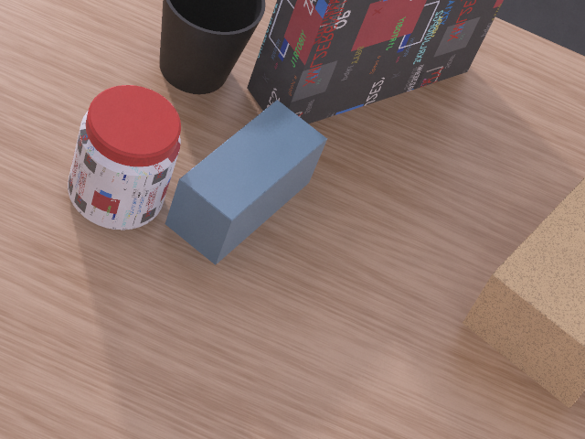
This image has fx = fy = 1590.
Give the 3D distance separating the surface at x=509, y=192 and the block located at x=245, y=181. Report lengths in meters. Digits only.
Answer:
0.27
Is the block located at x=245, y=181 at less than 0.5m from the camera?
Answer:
No.
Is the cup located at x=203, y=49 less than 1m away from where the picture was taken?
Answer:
No.
